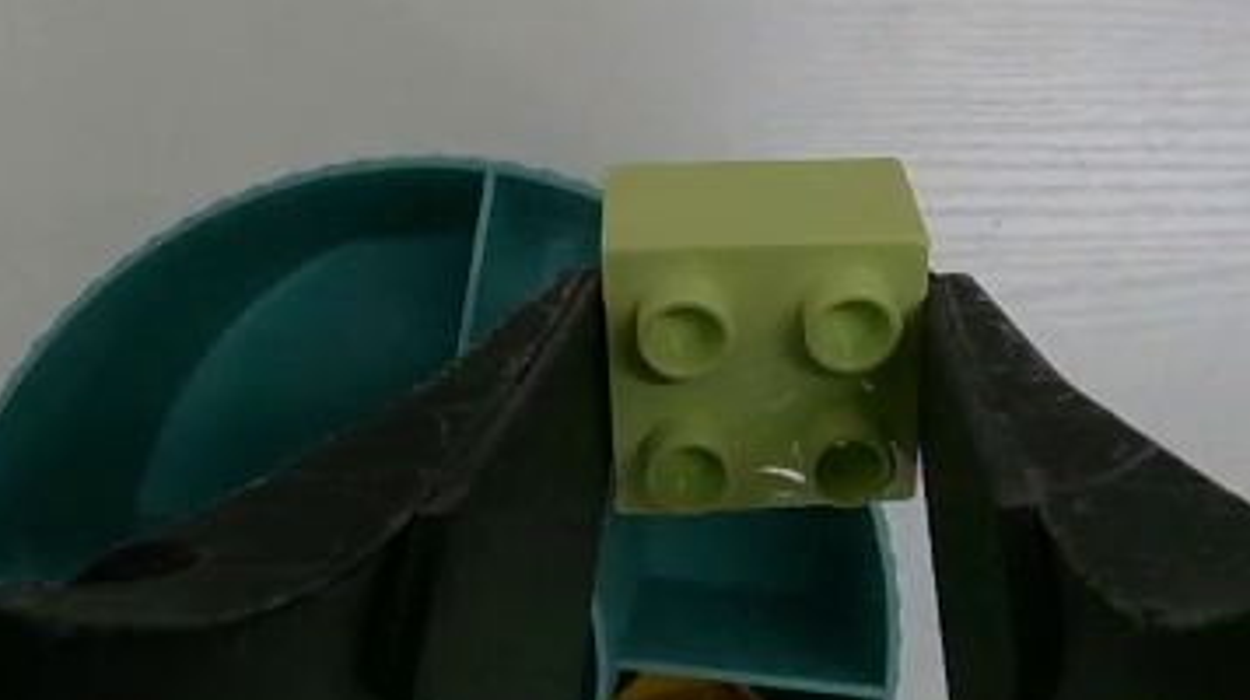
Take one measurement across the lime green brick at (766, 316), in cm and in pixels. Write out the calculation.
Real span ≈ 3.5 cm
Opposite edges: (762, 162), (771, 505)
Span in the image = √((771 − 762)² + (505 − 162)²) = 343 px
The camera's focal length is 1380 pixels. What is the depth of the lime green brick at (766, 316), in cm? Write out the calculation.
Distance from the camera = focal length × real span ÷ span in the image = 1380 × 3.5 ÷ 343 = 14.1 cm
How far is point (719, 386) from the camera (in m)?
0.136
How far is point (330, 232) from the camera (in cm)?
25.5
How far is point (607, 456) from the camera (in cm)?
13.8
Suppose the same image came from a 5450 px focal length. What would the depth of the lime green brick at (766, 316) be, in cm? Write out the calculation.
Distance from the camera = focal length × real span ÷ span in the image = 5450 × 3.5 ÷ 343 = 55.6 cm
